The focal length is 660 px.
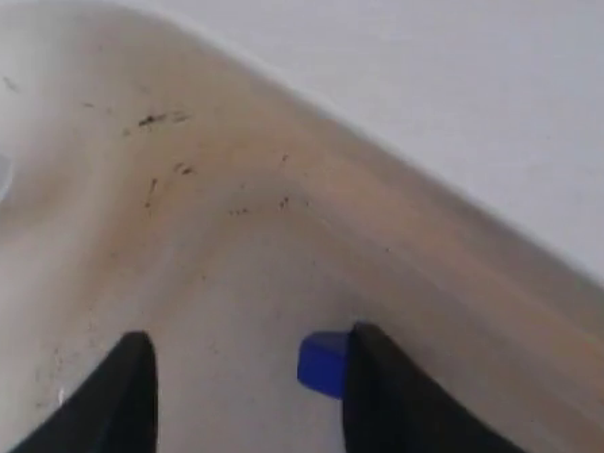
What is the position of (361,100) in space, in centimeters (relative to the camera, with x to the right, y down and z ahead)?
(2.1, -4.5, 24.0)

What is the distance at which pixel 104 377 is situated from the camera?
0.318ft

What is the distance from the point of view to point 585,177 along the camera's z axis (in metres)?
0.23

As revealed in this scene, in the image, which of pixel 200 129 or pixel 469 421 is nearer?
pixel 469 421

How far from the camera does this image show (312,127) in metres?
0.24

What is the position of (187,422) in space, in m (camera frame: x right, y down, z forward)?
(-0.042, 0.072, 0.245)

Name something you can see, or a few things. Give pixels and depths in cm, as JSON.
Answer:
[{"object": "blue-capped tube", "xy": [322, 365], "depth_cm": 23.3}]

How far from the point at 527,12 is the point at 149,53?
0.425ft

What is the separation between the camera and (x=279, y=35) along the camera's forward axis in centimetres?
24.9

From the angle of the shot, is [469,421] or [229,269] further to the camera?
[229,269]

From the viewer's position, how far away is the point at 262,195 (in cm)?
24.4

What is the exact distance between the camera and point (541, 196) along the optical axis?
0.747 feet

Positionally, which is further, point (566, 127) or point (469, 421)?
point (566, 127)

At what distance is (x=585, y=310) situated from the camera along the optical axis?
21.7 cm

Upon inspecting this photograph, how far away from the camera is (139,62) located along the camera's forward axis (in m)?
0.23

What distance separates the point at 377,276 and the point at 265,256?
0.133 ft

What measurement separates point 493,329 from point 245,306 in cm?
8.5

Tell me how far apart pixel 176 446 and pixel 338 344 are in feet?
0.24
